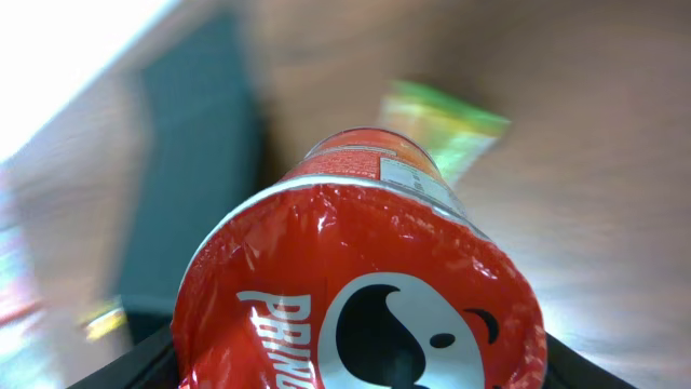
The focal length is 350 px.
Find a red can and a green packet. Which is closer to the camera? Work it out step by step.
Red can: pixel (351, 291), depth ≈ 5.9 cm
Green packet: pixel (455, 129), depth ≈ 20.4 cm
Compare the depths: 5.9 < 20.4
Answer: red can
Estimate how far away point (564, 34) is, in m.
0.168
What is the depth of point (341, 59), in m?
0.235
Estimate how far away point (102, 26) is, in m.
0.367
